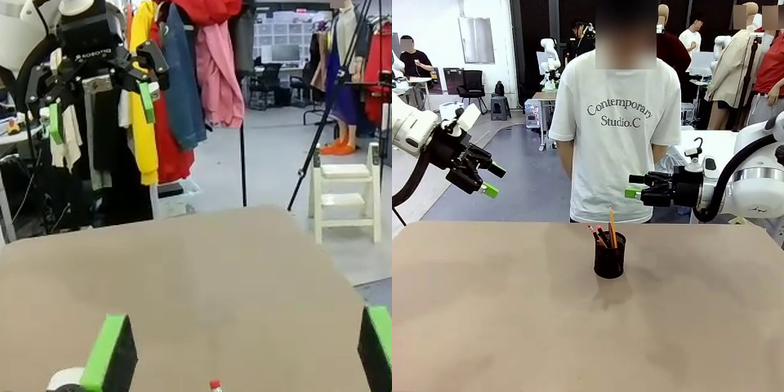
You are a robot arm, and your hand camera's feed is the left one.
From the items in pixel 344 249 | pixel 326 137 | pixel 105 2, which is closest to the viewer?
pixel 105 2

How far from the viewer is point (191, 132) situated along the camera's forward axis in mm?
1764

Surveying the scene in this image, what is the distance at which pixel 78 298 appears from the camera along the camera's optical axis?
652 mm

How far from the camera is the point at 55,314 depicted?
2.000 ft

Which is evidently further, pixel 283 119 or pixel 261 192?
pixel 283 119

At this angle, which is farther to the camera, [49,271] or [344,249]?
[344,249]

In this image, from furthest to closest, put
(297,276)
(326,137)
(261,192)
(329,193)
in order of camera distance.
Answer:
(326,137), (261,192), (329,193), (297,276)

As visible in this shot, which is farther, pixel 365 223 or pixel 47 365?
pixel 365 223

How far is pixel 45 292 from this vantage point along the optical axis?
67.2cm

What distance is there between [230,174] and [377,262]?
1.839 m

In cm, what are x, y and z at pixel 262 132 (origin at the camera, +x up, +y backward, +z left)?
(80.1, -540.8, -83.7)

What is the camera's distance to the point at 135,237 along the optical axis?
83.9 centimetres

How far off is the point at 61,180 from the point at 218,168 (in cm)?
170.9

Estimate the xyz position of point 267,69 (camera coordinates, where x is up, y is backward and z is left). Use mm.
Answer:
(1735, -5718, -958)

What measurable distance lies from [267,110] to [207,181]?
2.564 m

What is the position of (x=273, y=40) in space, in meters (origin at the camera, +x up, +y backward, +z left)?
(2.126, -5.570, -1.021)

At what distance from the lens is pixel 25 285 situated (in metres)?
0.695

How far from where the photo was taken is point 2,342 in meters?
0.554

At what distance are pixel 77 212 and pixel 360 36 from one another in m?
3.090

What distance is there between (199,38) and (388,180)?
255.5 cm

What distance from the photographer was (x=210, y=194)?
3530mm

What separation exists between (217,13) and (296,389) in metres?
1.703

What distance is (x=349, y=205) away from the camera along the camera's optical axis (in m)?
2.881
